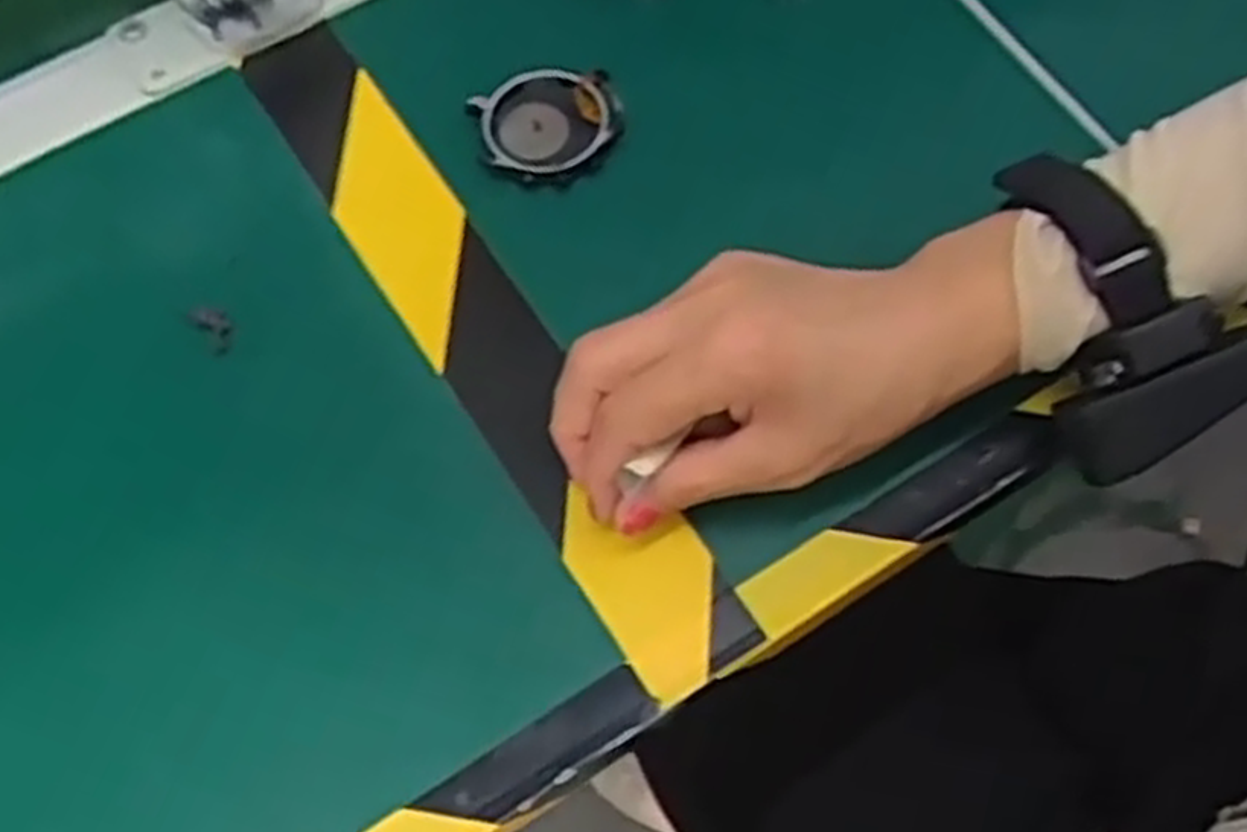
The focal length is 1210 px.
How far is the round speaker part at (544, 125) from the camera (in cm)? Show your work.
Edges: (467, 111), (623, 111)
Physical size ~ 5.7 cm
Size in pixels = 623 - 467 = 156 px
Distance from the camera = focal length * physical size / size in pixels = 1210 * 5.7 / 156 = 44.2 cm
